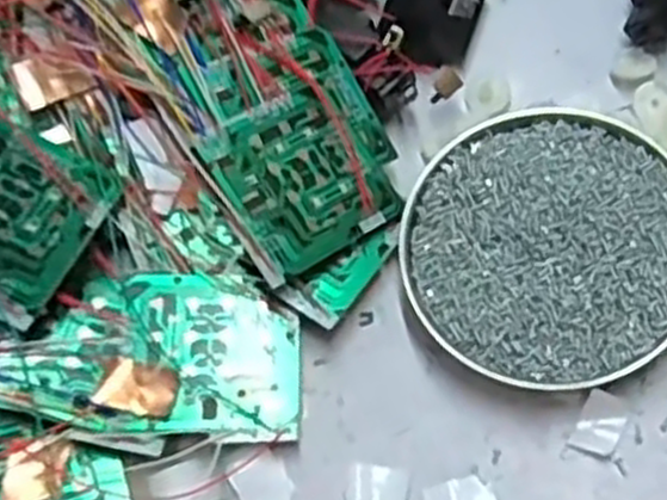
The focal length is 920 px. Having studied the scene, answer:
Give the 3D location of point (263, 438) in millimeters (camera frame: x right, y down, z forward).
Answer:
(-27, 79, 399)

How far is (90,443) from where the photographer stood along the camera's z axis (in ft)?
1.306

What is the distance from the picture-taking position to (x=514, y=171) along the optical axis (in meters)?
0.416

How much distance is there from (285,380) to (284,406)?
0.012m

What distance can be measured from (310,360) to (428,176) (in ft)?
0.328

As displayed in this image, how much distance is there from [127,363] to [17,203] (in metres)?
0.083

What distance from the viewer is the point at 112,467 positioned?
400mm

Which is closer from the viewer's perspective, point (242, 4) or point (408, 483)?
point (408, 483)

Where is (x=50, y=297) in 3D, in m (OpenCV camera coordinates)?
(-0.112, 0.020, 0.416)

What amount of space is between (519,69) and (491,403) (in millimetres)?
179

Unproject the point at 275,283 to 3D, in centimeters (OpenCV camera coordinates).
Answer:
(-2.2, 1.4, 40.6)

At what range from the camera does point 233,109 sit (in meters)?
0.424

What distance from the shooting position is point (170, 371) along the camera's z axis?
15.94 inches

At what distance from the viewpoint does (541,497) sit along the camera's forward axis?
1.238ft

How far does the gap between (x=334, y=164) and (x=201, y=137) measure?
58 millimetres

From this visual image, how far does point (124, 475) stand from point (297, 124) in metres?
0.165

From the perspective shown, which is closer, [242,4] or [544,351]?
[544,351]

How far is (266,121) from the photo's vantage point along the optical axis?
42.4 centimetres

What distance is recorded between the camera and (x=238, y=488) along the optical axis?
40.1 centimetres

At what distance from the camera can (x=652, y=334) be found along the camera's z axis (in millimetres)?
374
